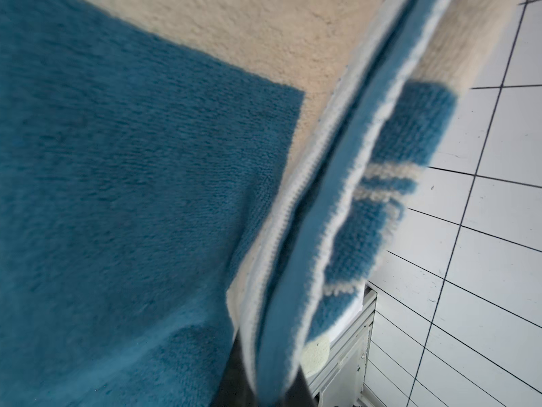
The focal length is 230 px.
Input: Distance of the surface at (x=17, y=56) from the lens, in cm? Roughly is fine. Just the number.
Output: 5
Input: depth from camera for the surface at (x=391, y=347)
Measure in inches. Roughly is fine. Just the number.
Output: 17
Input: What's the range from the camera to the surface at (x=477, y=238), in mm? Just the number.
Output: 283
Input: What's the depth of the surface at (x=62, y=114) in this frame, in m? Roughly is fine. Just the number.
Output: 0.06
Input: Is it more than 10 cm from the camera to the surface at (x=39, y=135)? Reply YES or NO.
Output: NO.
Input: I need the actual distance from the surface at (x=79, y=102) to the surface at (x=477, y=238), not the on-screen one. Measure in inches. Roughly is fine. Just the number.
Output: 15
